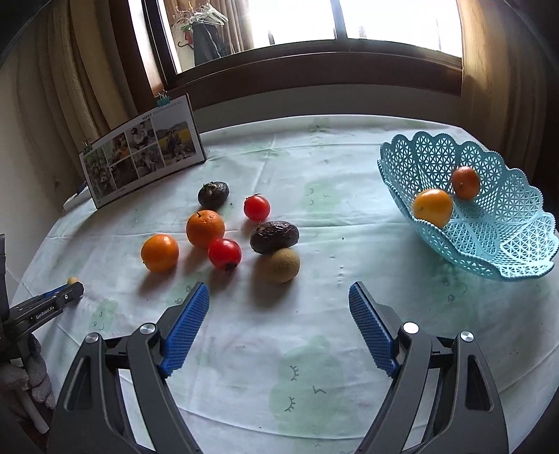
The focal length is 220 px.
Q1. How far back from the lens is the spot at (149, 83)? Report lengths in inches.
A1. 23.1

Q2. How far back from the lens is the spot at (149, 377)? Report lengths in inches.
A2. 1.8

Q3. How far back from the lens is the spot at (255, 270)? Report lengths in inches.
A3. 7.2

